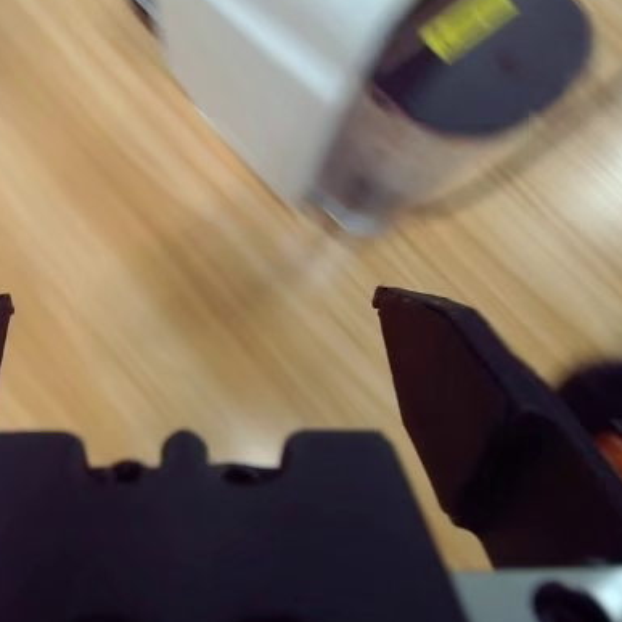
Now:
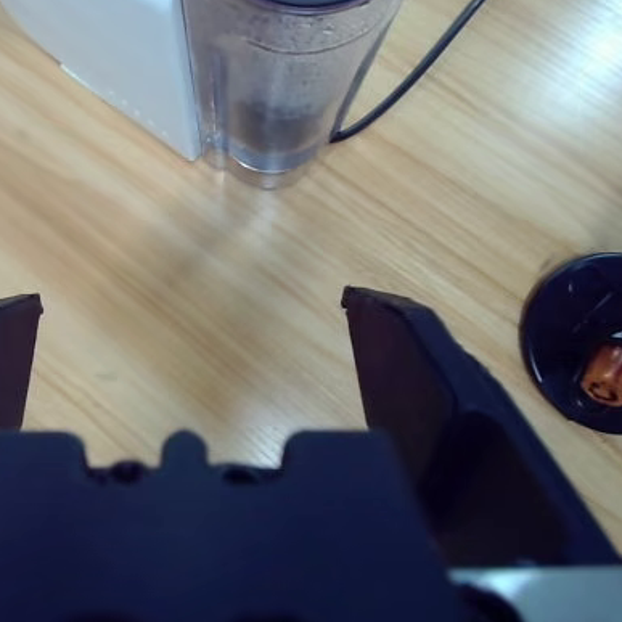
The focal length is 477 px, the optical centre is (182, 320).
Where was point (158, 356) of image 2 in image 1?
[225, 367]
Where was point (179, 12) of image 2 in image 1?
[337, 108]
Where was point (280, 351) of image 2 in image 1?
[332, 385]
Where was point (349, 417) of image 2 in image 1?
hidden
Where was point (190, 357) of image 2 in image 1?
[253, 374]
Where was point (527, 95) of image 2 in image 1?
[588, 213]
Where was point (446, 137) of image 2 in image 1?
[510, 233]
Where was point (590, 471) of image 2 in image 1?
hidden
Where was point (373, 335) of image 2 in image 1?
on the gripper
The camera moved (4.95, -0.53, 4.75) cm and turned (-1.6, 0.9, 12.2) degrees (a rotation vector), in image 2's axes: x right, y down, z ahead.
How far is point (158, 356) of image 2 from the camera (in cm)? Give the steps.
Match in image 1: (225, 367)
Lens distortion: small
Without the rotation = (225, 367) rotated by (1.6, -0.9, -12.2) degrees = (225, 344)
Shift in x = 225 - 158 = 67 px
Pixels from centre = 225 - 182 = 43 px
Depth = (focal length * move right - pixels from centre * move ahead) / shift = (477 * 4.95 - 43 * 4.75) / 67 = (2361.15 - 204.25) / 67 = 2156.9 / 67 = 32.2 cm
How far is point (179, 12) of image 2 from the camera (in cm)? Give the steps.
Match in image 1: (337, 108)
Lens distortion: small
Without the rotation = (337, 108) rotated by (1.6, -0.9, -12.2) degrees = (281, 65)
Shift in x = 281 - 179 = 102 px
Pixels from centre = 281 - 182 = 99 px
Depth = (focal length * move right - pixels from centre * move ahead) / shift = (477 * 4.95 - 99 * 4.75) / 102 = (2361.15 - 470.25) / 102 = 1890.9 / 102 = 18.5 cm
